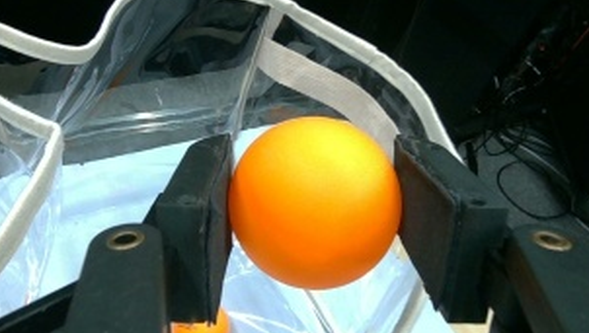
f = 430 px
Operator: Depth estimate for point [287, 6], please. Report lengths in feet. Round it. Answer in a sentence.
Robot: Point [287, 6] sits about 1 ft away.
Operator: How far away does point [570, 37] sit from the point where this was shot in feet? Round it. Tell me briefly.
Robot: Approximately 5 ft.
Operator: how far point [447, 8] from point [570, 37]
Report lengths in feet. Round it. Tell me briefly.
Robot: approx 2 ft
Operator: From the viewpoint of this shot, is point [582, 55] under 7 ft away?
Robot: Yes
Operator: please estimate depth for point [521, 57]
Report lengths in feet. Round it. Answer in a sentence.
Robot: Point [521, 57] sits about 5 ft away.
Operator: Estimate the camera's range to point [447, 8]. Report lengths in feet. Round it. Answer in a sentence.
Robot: That's 4 ft.
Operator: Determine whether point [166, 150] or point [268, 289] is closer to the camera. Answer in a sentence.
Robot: Point [268, 289] is in front.
